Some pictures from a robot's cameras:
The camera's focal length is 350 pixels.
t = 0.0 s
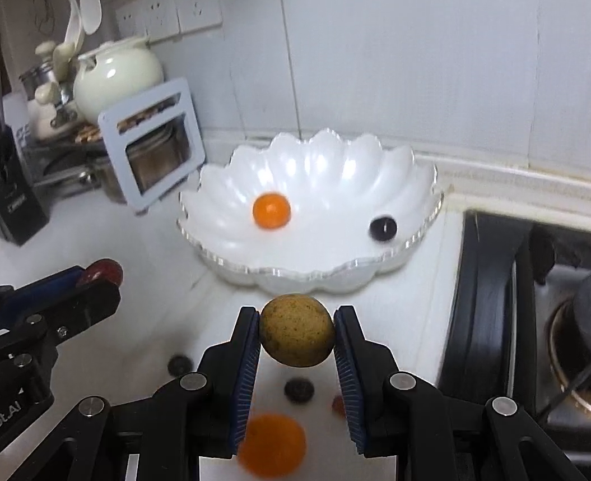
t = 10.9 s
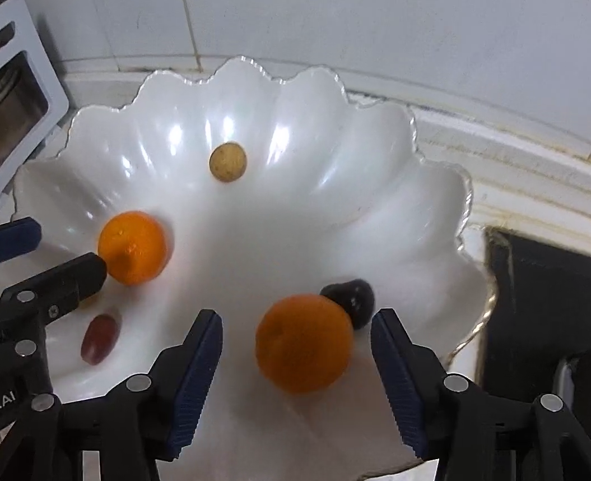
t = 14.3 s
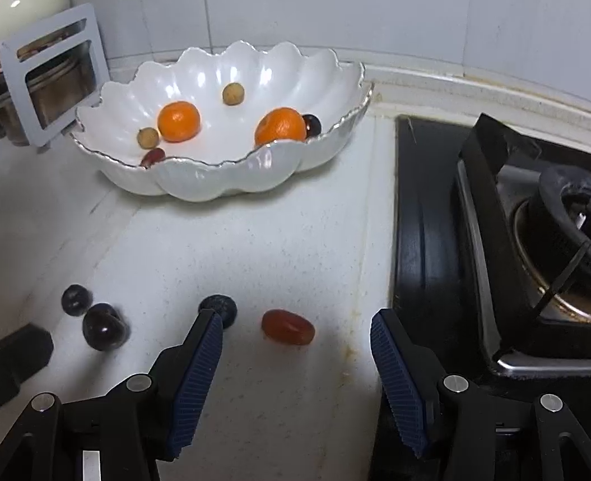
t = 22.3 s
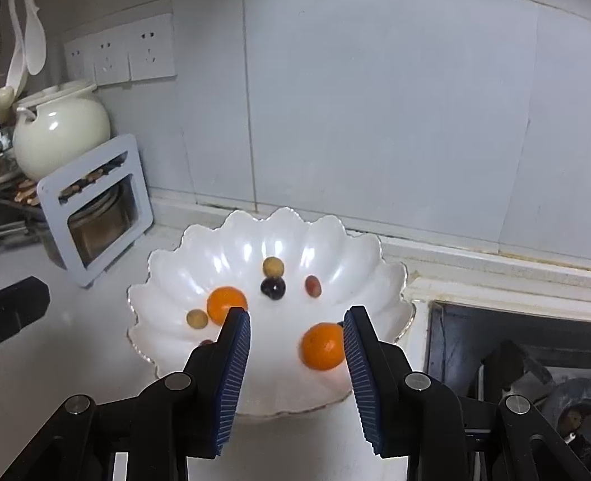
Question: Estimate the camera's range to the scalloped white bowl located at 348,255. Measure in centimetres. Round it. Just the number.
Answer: 42

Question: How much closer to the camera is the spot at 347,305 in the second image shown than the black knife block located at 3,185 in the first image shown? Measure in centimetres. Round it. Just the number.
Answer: 26

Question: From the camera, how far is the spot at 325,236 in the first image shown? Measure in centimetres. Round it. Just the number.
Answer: 39

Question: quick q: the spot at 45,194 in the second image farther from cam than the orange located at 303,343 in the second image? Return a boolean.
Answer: true

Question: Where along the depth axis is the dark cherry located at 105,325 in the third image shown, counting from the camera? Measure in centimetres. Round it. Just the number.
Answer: 17

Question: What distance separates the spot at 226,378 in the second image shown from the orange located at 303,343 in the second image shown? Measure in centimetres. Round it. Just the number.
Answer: 6

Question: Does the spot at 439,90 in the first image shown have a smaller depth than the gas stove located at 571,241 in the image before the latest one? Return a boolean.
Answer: false

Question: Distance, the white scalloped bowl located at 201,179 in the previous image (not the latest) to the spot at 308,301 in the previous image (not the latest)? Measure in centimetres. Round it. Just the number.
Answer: 10

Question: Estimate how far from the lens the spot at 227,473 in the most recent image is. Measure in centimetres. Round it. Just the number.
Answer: 24

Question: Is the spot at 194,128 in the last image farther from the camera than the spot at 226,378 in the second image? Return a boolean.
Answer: true

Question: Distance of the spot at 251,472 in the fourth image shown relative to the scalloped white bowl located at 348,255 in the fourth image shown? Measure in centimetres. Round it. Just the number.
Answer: 27

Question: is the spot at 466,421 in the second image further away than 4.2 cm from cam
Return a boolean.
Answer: true

